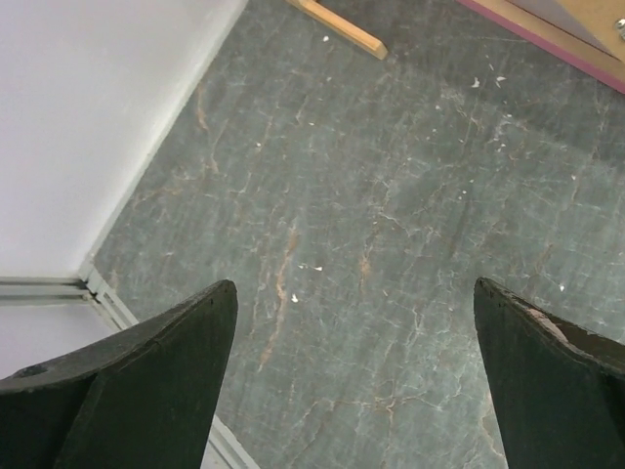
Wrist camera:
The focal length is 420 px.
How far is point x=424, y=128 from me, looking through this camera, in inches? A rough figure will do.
18 inches.
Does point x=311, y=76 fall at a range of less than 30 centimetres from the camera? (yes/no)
No.
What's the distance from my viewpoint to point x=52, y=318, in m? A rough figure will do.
0.66 metres.
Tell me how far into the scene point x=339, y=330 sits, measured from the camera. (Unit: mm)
473 millimetres.
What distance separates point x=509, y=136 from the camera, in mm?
409 millimetres.
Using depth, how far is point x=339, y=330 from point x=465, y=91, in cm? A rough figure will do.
30 centimetres.
